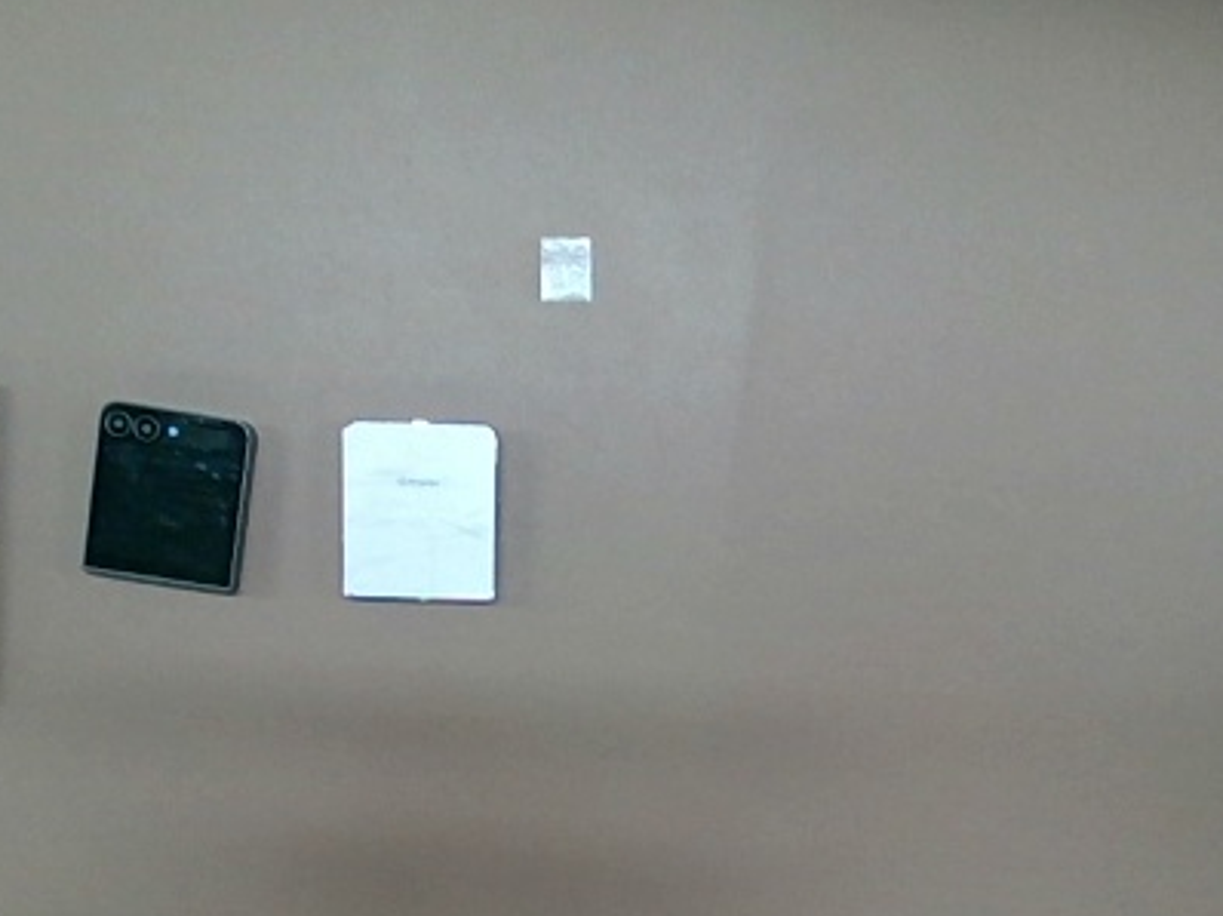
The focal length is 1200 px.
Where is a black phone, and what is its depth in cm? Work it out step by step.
Position in the image: (176, 468)
Edge pixels: (159, 581), (180, 413)
Size in pixels = sqrt((180 - 159)^2 + (581 - 413)^2) = 169 px
True size: about 8.1 cm
Distance = focal length * true size / size in pixels = 1200 * 8.1 / 169 = 57.5 cm
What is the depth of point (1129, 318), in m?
0.59
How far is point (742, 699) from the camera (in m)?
0.61
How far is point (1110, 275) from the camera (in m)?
0.59
